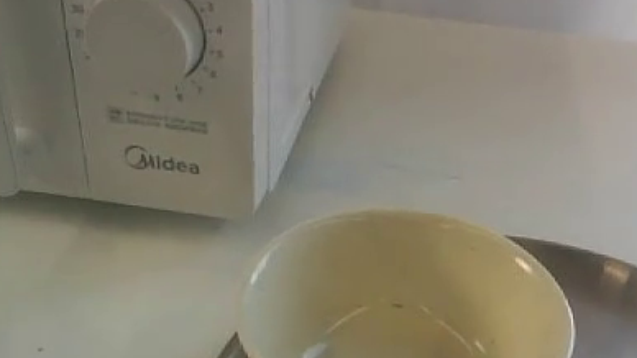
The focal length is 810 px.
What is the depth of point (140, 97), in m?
0.35
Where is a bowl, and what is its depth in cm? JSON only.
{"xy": [362, 299], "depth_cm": 35.6}
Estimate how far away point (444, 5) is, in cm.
72.4
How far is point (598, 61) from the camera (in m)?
0.68
